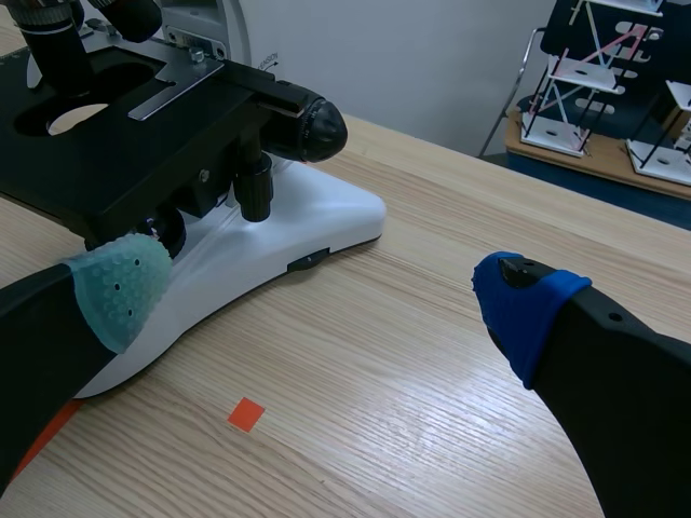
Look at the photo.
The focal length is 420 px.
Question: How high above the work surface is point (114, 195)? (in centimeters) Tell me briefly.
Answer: It's 18.5 cm up.

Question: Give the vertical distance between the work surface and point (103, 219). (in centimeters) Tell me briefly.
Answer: It's 18.3 cm up.

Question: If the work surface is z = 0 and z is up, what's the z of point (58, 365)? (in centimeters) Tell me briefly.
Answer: It's 22.6 cm up.

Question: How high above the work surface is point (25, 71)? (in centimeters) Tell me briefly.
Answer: It's 18.7 cm up.

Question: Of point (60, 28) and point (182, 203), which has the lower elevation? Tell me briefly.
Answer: It's point (182, 203).

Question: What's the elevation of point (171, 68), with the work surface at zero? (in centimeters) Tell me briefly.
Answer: It's 18.7 cm up.

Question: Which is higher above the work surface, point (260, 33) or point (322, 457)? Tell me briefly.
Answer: Point (260, 33) is higher.

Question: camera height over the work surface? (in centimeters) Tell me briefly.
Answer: It's 30.8 cm up.

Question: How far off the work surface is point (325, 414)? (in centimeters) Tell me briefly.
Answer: Its height is 0.0 cm.

